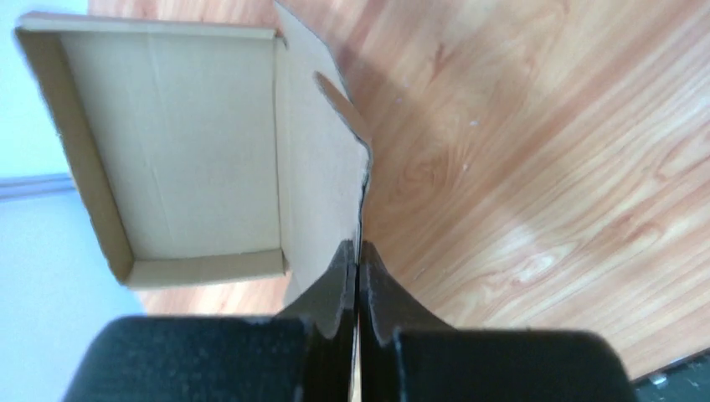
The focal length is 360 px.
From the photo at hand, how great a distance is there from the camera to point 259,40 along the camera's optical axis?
0.23 meters

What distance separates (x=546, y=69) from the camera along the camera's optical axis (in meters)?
0.19

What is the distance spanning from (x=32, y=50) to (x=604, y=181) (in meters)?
0.30

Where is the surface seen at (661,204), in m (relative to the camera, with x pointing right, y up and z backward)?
(0.143, 0.000, -0.171)

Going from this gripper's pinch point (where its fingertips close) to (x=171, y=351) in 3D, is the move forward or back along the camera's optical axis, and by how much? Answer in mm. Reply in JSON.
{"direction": "back", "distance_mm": 118}

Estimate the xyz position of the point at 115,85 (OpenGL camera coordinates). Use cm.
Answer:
(-15.0, 7.3, -21.9)

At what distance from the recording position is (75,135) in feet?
0.72

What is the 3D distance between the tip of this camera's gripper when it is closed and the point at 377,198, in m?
0.12

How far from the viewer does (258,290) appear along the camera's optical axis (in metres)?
0.39

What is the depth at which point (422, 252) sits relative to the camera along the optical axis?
0.26 meters

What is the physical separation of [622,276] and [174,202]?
0.30 meters

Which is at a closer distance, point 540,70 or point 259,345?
point 259,345

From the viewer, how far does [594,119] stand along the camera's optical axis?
180mm

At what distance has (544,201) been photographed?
20.2 cm

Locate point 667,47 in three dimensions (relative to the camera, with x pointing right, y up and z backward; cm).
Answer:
(13.6, 7.0, -15.9)

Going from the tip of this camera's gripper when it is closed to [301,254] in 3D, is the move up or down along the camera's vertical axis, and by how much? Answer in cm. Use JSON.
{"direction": "down", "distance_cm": 2.1}

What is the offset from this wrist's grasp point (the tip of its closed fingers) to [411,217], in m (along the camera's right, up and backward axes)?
(0.037, 0.008, -0.107)

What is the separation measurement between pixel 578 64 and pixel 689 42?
1.61 inches

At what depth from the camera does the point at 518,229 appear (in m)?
0.21

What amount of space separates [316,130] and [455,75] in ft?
0.30

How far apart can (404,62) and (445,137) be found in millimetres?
57

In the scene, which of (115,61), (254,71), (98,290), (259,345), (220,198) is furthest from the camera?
(98,290)

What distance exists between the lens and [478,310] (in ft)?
0.78

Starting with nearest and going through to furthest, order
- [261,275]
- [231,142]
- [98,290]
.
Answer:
[231,142]
[261,275]
[98,290]

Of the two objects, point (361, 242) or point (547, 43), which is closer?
point (361, 242)

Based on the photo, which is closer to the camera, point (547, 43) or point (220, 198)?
point (547, 43)

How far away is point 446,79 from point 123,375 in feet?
0.73
